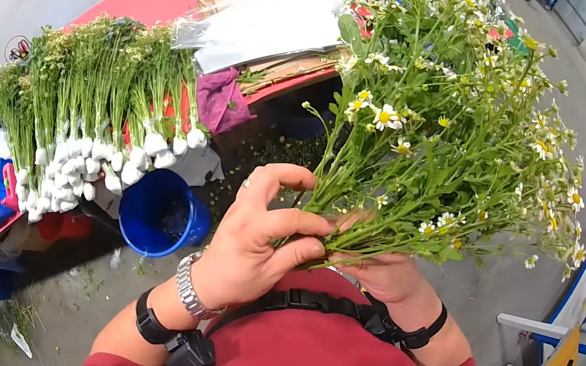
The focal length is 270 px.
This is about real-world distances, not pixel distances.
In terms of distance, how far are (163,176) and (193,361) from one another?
3.247ft

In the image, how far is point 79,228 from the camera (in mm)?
1332

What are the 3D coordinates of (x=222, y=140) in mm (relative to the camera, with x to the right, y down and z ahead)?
(-421, -261, 1567)

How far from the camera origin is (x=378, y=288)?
0.242 m

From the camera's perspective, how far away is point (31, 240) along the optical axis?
1.165 meters

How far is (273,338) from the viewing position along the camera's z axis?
0.270 metres

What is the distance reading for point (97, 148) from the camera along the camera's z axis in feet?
2.261

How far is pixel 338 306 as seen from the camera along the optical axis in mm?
331

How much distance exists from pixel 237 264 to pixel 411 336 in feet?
0.805

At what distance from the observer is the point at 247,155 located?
1.590 metres

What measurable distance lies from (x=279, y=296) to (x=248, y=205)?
175mm

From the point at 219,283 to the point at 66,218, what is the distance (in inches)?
63.73

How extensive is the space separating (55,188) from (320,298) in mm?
932

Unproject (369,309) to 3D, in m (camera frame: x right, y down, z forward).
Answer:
(0.114, 0.178, 0.345)

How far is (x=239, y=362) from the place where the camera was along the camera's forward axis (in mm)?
236

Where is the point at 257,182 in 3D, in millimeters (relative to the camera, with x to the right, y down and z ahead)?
(-31, -1, 231)

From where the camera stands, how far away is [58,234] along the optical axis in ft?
4.216
